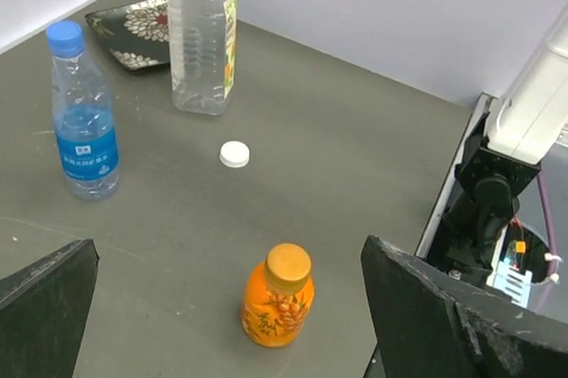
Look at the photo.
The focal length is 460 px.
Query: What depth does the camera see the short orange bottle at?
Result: 41.1 cm
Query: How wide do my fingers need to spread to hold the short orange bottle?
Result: 6.0 cm
